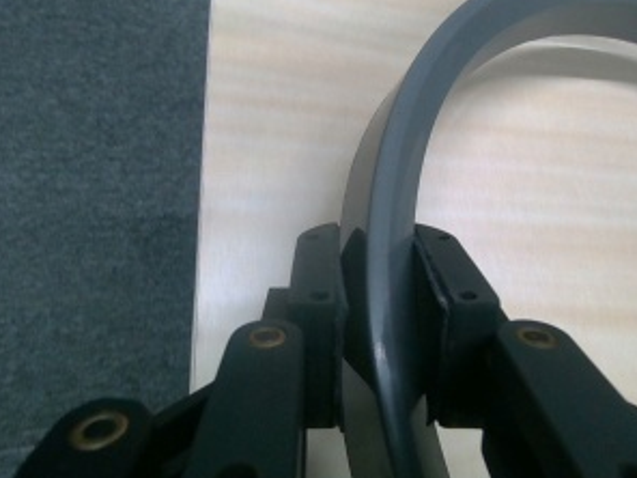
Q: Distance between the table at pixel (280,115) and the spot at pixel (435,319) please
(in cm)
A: Roughly 9.7 cm in a straight line.
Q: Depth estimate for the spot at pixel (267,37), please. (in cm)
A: The depth is 16.0 cm.
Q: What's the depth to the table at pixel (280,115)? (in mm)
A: About 152 mm from the camera.
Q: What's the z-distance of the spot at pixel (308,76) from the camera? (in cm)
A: Roughly 15.9 cm.
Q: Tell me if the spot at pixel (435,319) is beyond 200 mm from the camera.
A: no
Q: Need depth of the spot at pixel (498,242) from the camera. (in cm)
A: It's about 15.4 cm away.
